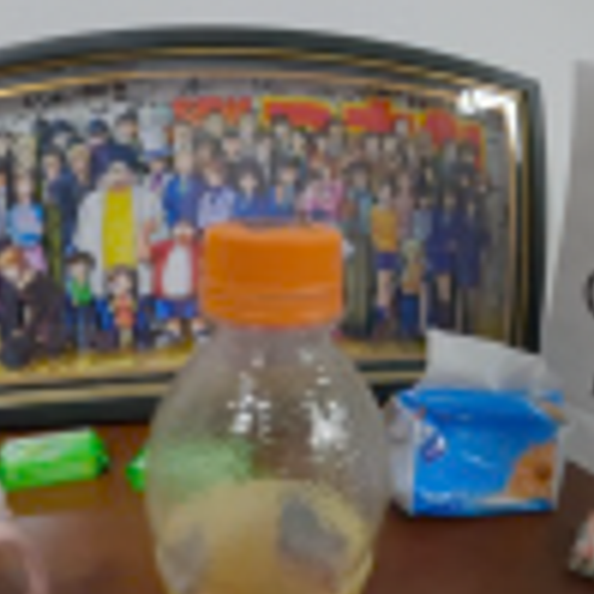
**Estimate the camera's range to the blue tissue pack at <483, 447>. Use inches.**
13.8

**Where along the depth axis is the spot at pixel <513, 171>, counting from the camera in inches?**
19.9

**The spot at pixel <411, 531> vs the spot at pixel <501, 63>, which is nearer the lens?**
spot at pixel <411, 531>

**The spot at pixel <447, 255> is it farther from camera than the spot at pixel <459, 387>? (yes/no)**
Yes

